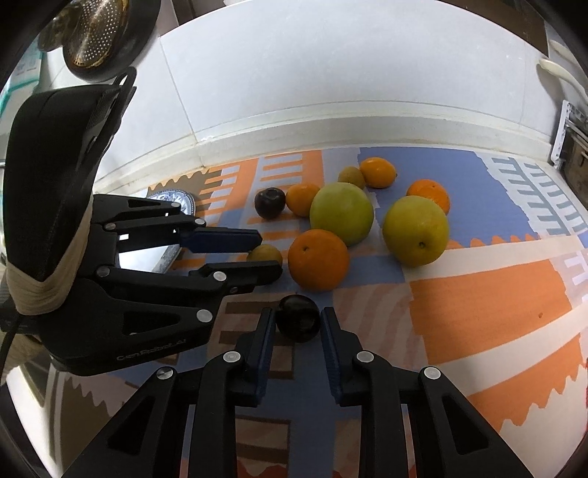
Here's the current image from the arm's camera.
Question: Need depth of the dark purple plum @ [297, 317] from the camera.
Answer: 11.8 cm

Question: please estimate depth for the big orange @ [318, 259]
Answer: 13.6 cm

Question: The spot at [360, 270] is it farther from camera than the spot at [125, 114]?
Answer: no

